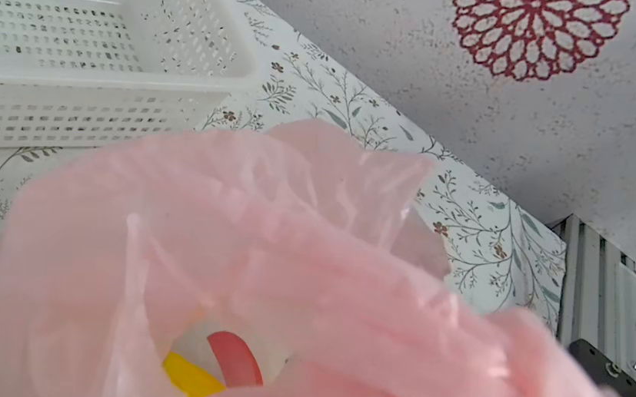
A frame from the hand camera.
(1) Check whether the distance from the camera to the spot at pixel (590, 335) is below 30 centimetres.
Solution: no
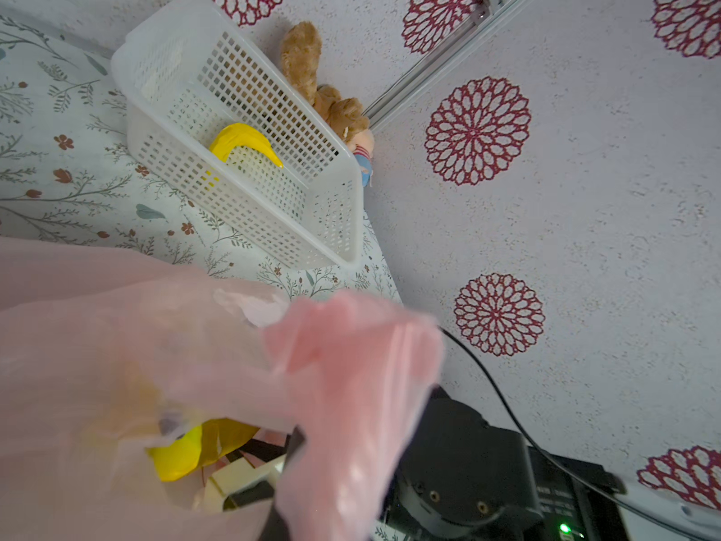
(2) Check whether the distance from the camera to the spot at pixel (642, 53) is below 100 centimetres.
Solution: yes
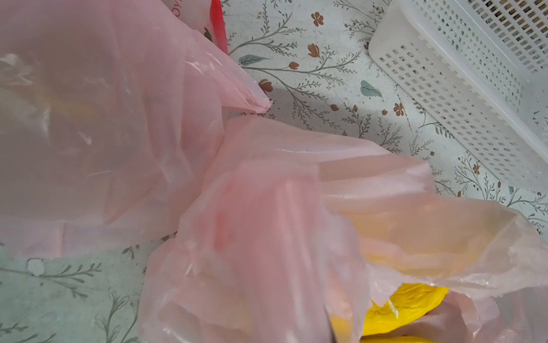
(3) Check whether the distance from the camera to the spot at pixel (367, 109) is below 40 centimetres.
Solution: yes
